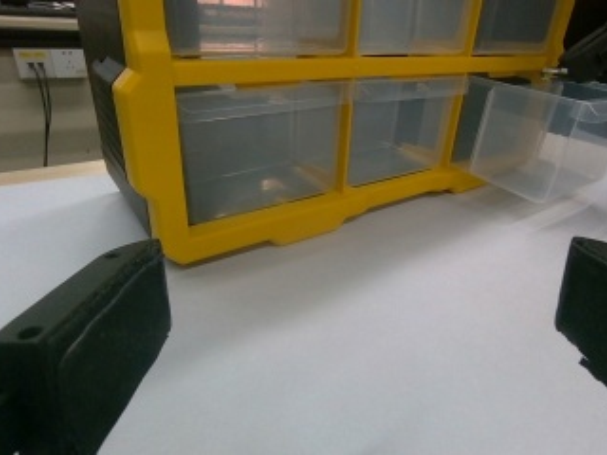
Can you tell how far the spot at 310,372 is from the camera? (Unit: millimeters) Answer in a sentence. The spot at 310,372 sits 187 mm from the camera.
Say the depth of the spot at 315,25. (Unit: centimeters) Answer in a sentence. The spot at 315,25 appears at a camera distance of 24.1 cm.
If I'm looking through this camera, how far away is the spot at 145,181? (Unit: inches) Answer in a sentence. The camera is separated from the spot at 145,181 by 8.3 in.
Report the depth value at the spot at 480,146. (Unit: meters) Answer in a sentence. The spot at 480,146 is at a depth of 0.335 m.
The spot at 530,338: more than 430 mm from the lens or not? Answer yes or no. no
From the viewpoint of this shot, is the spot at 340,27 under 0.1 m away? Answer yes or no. no
